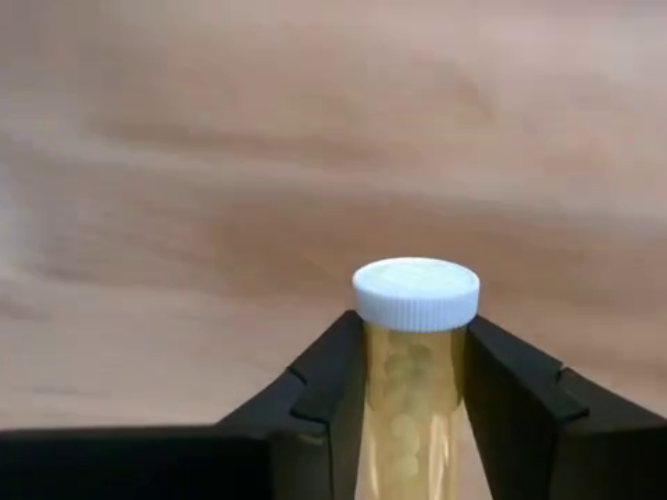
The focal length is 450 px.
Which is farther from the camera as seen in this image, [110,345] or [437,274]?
[110,345]

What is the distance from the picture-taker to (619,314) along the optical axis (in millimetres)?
130

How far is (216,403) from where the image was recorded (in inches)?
5.82

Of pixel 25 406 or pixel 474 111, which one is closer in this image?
pixel 474 111

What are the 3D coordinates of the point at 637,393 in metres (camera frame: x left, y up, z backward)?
(-0.095, -0.045, -0.132)

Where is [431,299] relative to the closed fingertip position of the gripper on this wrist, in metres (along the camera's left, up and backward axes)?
(0.001, 0.010, 0.024)

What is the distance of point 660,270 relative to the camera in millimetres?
127

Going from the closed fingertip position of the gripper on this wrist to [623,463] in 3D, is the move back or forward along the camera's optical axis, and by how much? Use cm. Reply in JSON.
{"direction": "back", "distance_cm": 6.4}

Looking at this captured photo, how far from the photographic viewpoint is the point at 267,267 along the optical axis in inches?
5.53

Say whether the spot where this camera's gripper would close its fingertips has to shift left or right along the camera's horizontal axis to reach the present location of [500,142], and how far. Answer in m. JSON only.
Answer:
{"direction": "right", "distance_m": 0.029}

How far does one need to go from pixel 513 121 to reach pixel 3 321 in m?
0.171

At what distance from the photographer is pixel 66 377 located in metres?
0.152

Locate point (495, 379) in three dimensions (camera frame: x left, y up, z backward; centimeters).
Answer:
(-2.8, -2.3, -7.6)

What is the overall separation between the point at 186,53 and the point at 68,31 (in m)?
0.035

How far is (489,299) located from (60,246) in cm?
13.4

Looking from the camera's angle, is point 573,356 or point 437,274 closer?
point 437,274

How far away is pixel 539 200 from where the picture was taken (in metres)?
0.129

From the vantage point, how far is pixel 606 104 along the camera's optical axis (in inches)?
4.86

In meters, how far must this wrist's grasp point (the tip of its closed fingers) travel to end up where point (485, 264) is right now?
0.039

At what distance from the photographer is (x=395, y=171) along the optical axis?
13.3 centimetres

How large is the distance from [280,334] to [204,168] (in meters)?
0.055

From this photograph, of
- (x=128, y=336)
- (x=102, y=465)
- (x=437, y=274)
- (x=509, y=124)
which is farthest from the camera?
(x=128, y=336)

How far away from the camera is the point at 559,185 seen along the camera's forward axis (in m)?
0.128

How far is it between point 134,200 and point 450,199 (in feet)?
0.315

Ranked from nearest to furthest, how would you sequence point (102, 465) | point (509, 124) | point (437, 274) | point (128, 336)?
1. point (102, 465)
2. point (437, 274)
3. point (509, 124)
4. point (128, 336)

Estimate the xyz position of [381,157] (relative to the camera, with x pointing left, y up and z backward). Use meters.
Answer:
(-0.014, 0.027, -0.133)

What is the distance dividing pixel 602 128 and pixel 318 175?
0.084 m
